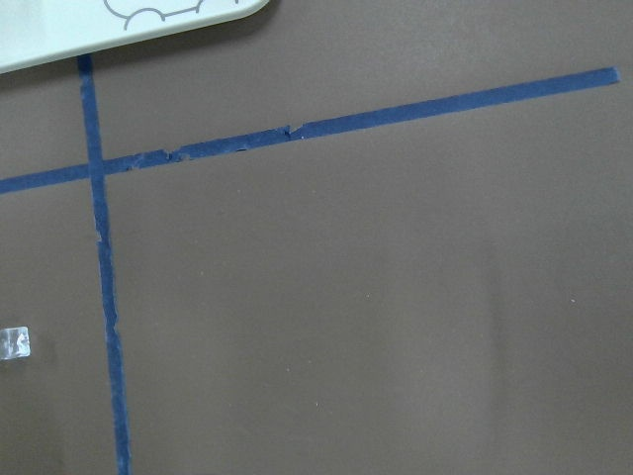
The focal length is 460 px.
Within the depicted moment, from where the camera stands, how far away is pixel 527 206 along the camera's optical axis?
0.874 feet

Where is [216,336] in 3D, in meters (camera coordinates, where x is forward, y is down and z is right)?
(0.284, 0.063, -0.063)

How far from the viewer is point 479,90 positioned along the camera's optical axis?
10.77 inches

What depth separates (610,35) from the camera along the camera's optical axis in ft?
0.873

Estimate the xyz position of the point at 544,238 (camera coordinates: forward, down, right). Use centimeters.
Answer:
(26.4, 0.2, 13.1)

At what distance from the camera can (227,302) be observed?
0.285m

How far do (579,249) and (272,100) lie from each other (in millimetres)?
203

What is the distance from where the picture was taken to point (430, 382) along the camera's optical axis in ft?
0.875

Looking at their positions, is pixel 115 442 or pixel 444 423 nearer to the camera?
pixel 444 423

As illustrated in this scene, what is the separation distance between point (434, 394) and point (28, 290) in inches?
10.55

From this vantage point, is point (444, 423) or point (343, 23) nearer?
point (444, 423)

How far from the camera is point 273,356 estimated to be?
0.916 ft

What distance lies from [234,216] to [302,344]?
0.295 ft

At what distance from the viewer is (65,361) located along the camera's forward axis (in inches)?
11.62

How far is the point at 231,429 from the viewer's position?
279 millimetres

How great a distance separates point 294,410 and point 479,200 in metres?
0.167

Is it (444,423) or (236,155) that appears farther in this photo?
(236,155)

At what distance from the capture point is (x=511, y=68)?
272 mm

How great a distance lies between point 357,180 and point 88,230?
0.178m

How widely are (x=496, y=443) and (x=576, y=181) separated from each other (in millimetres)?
157

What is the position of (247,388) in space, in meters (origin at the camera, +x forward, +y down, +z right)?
(0.280, 0.093, -0.043)
